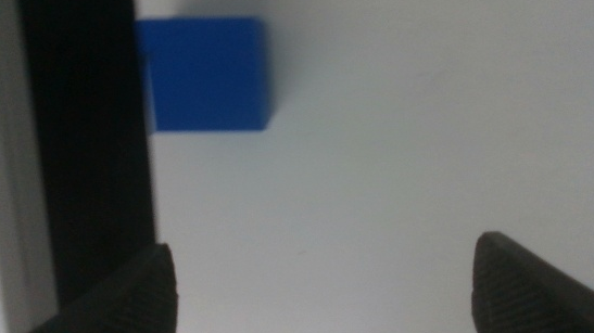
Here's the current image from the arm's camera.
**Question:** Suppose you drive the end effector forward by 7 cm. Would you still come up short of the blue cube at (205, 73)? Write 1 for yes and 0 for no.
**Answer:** 1

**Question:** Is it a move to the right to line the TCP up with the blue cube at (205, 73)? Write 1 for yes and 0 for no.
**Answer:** 0

